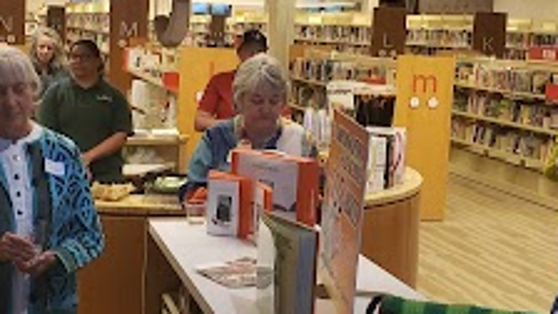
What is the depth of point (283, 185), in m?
3.235
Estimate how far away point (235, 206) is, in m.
3.443
